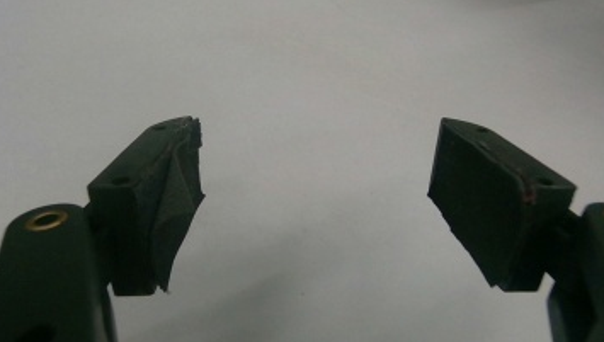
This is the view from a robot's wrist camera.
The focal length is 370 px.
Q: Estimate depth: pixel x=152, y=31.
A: roughly 0.209 m
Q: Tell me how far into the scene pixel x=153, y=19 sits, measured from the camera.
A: roughly 0.217 m
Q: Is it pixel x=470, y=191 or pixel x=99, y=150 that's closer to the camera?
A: pixel x=470, y=191
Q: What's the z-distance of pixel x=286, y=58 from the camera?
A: roughly 0.213 m
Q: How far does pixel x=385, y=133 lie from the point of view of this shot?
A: roughly 0.187 m
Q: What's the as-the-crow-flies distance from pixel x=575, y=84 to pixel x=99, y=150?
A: roughly 0.288 m
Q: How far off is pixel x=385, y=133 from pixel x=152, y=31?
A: roughly 0.144 m
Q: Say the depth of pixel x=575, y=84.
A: roughly 0.246 m
